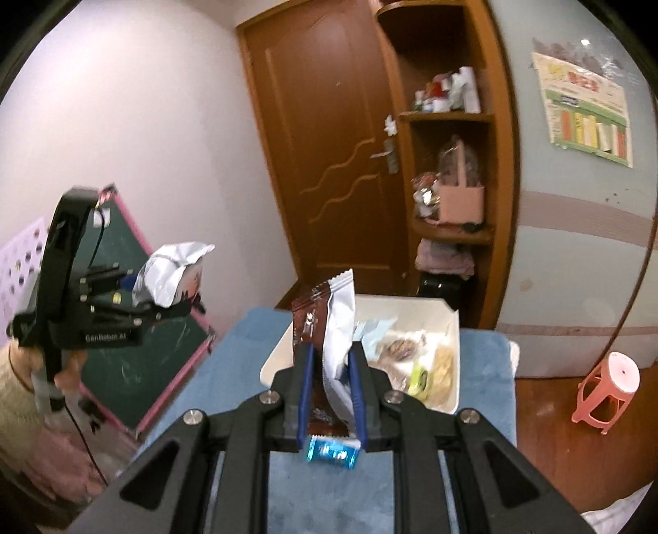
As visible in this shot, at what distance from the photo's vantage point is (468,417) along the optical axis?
6.3 centimetres

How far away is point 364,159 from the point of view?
1.27 meters

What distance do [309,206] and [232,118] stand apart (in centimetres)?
76.4

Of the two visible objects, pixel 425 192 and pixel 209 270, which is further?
pixel 209 270

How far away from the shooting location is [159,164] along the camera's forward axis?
81.4 centimetres

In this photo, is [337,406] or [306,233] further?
[306,233]

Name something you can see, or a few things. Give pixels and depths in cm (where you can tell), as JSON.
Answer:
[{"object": "white tray", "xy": [411, 308], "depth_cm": 48.1}, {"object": "green chalkboard", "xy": [156, 349], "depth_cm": 65.6}, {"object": "small blue candy", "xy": [333, 452], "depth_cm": 30.9}, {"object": "pink stool", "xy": [609, 390]}]

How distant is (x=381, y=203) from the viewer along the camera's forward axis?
139.1 centimetres

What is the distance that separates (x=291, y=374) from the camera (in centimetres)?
9.1

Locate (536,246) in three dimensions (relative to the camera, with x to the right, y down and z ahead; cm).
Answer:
(67.1, -11.9, 60.6)

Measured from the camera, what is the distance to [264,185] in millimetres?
1495

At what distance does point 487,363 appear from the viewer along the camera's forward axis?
0.39 meters

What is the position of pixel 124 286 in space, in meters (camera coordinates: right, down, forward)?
(-0.208, 0.003, 0.193)

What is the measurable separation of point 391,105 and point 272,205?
3.221ft

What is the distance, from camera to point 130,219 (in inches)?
25.33

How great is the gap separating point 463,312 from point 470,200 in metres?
0.58

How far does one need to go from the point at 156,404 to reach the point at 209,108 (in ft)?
4.50

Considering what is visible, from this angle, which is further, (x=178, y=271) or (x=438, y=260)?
(x=438, y=260)
